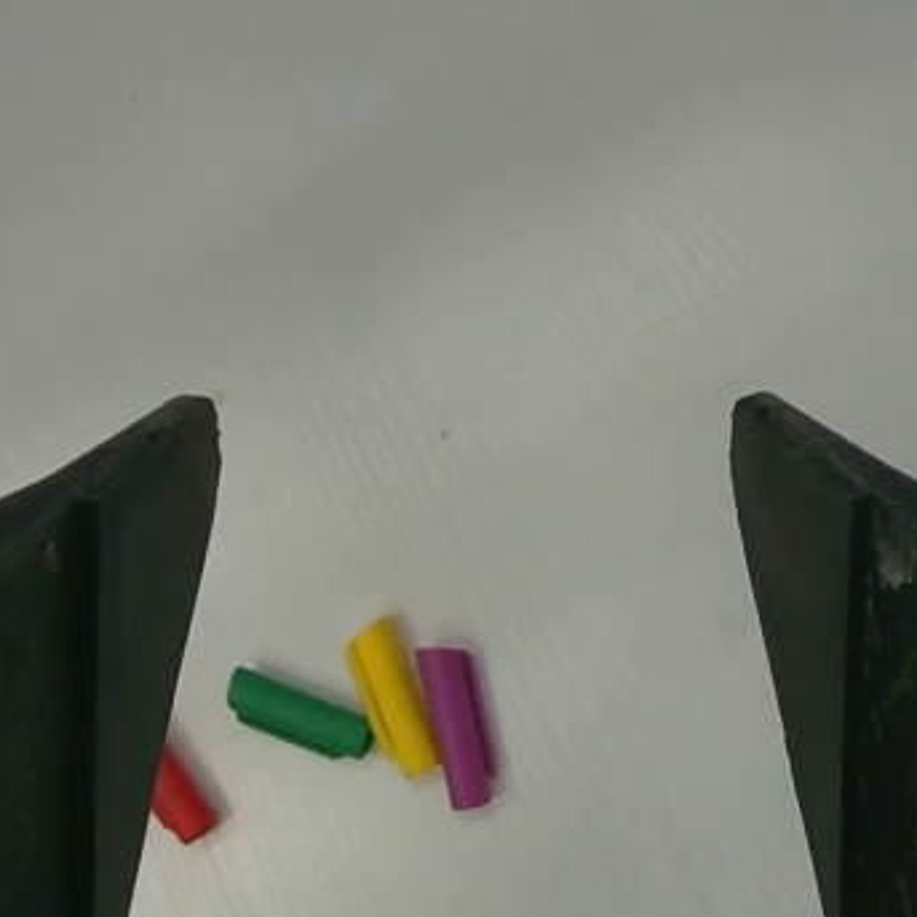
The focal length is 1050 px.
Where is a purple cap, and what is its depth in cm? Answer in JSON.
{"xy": [447, 669], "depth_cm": 27.9}
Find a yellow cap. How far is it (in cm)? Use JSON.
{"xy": [375, 656], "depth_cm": 28.4}
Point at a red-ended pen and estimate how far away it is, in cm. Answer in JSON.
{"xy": [185, 814], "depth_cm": 28.0}
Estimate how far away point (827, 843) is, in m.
0.110
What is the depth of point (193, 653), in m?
0.301
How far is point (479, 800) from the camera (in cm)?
26.9
